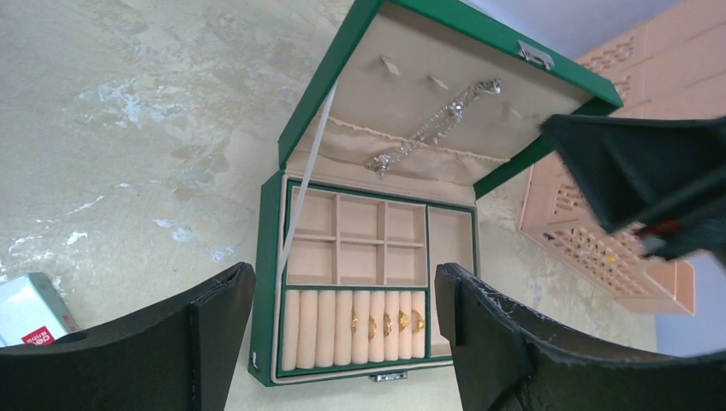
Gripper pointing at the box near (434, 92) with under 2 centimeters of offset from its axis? no
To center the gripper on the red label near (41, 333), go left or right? left
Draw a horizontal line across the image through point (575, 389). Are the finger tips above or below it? above
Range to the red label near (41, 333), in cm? 23.7 centimeters
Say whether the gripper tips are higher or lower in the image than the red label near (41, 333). higher
